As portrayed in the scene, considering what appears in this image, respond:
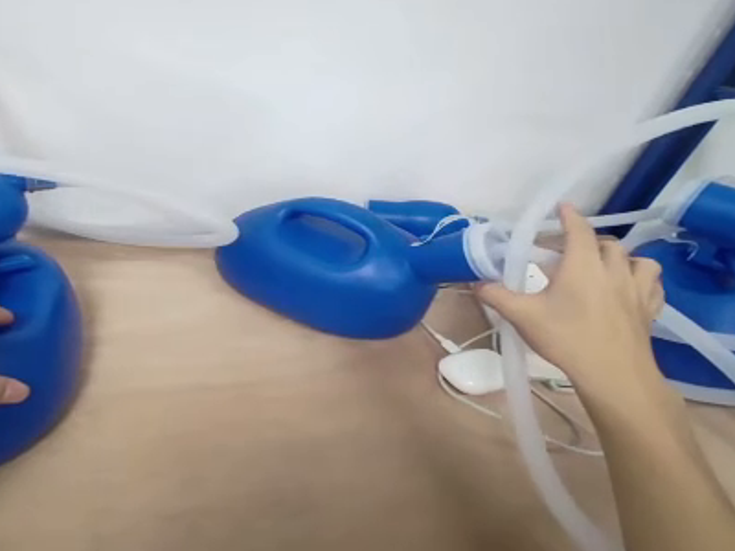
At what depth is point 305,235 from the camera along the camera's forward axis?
49.0 centimetres

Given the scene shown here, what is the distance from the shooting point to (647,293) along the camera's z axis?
0.41 m

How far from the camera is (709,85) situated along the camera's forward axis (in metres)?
0.68

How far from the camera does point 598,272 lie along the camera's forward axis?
0.39 m

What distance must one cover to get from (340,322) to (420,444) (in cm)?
13.5

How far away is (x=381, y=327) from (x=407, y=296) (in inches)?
1.69

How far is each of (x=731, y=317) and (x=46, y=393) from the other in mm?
550

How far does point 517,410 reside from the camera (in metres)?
0.41

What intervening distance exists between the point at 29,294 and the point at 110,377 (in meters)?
0.11

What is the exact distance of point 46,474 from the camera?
13.57 inches

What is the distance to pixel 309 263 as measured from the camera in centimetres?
49.5

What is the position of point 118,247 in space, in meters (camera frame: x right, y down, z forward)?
(-0.260, -0.037, 0.554)

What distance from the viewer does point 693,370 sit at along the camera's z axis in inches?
20.33

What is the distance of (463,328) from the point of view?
54.8cm

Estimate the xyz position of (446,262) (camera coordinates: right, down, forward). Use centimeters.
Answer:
(5.9, -1.7, 49.2)

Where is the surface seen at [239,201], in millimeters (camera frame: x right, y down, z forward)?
(-156, -118, 659)
